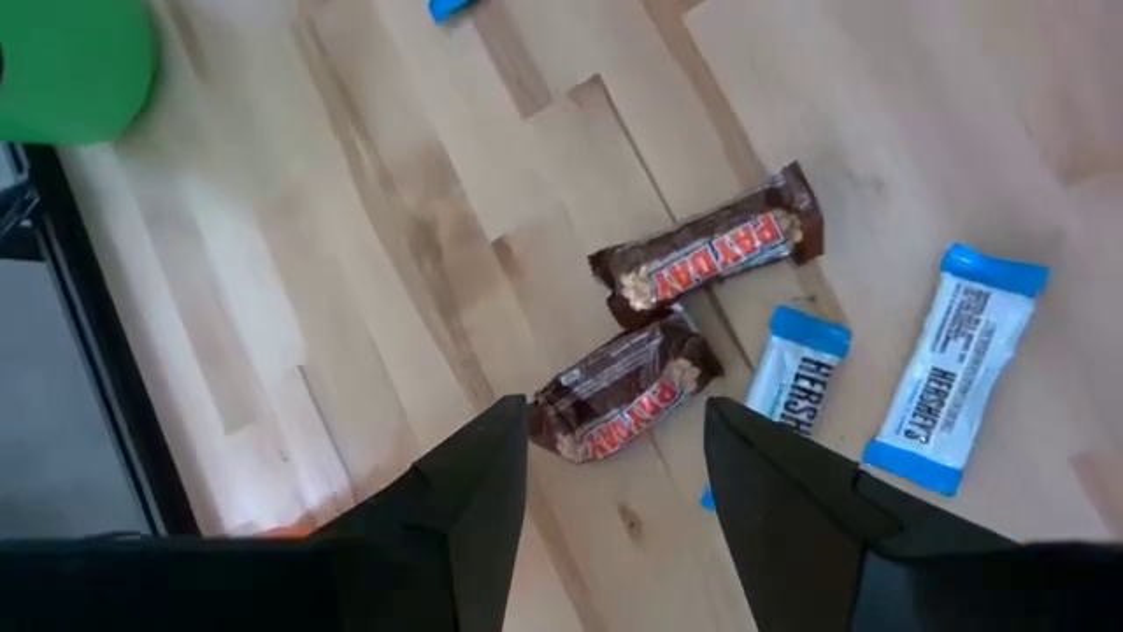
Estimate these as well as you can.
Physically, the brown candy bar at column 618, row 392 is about 8.8 centimetres in length.
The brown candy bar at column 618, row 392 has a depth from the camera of 25.2 centimetres.
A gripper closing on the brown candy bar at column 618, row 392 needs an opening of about 4.1 centimetres.
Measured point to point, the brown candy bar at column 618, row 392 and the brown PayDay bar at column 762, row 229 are 9.2 centimetres apart.
